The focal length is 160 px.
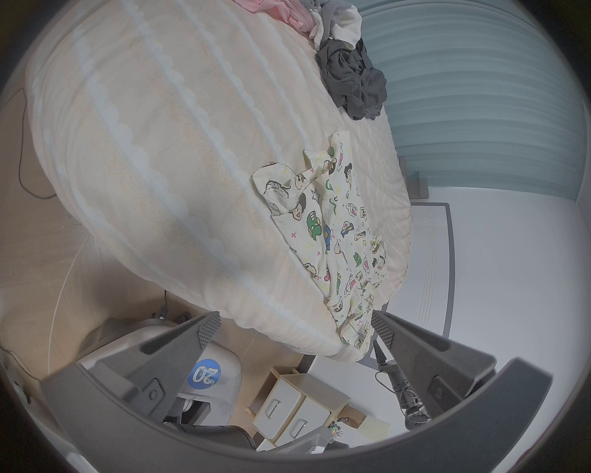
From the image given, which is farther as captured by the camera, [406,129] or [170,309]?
[406,129]

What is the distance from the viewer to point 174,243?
132 mm

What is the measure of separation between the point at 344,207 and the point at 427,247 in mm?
1137

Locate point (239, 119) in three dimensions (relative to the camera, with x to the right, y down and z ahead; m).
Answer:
(-0.067, -0.142, 0.162)

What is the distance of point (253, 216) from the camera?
0.618 ft

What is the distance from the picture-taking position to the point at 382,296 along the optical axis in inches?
28.01

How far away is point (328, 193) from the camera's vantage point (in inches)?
9.38

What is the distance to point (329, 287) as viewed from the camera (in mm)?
301

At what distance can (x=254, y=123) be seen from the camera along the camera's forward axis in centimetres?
17.8

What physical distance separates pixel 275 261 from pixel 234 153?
0.147m

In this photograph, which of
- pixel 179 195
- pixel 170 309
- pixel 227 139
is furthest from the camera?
pixel 170 309

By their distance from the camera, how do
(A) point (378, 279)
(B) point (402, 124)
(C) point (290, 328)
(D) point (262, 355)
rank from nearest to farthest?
(C) point (290, 328) < (A) point (378, 279) < (D) point (262, 355) < (B) point (402, 124)

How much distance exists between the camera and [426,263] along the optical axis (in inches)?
37.35

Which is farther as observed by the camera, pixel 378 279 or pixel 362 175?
pixel 378 279

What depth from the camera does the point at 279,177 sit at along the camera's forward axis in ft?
0.646

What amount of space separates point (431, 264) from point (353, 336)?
97.7 cm

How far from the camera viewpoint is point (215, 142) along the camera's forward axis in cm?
14.6

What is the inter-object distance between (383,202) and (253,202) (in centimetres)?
64.1

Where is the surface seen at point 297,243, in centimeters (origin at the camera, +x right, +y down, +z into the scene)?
(0.4, 0.9, 22.7)

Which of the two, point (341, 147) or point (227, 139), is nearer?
point (227, 139)

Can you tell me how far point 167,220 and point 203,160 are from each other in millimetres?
68

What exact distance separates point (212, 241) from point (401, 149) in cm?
185.7

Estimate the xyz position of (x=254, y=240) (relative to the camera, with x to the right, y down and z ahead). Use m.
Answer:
(-0.049, 0.004, 0.192)
